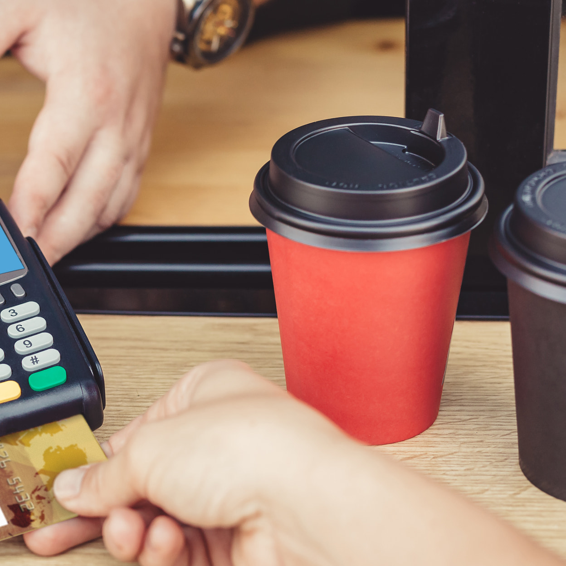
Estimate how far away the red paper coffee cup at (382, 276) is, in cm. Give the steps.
Opposite edges: (367, 116), (367, 444)
True size ≈ 11.6 cm
Size in the image = 444 - 116 = 328 px
Focal length ≈ 2290 px
Depth = focal length · true size / size in the image = 2290 · 11.6 / 328 = 81.0 cm
